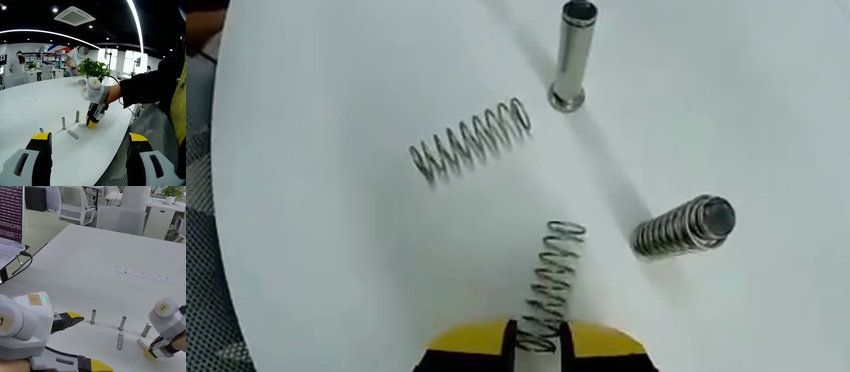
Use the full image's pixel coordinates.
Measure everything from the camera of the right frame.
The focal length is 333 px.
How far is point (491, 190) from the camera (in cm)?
14.0
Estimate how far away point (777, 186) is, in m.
0.139
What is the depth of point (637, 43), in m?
0.164
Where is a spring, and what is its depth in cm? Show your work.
Location: (553, 266)
Edges: (534, 281), (570, 292)
Span in pixels = sqrt((570 - 534)^2 + (292 - 281)^2) = 38 px
True span: about 1.5 cm
Distance = focal length * true span / span in pixels = 333 * 1.5 / 38 = 13.1 cm
